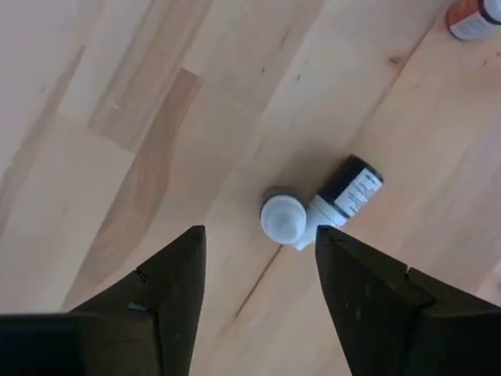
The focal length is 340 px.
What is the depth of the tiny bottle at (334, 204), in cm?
14.7
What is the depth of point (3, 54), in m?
0.16
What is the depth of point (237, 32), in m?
0.15
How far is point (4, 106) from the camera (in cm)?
16.5
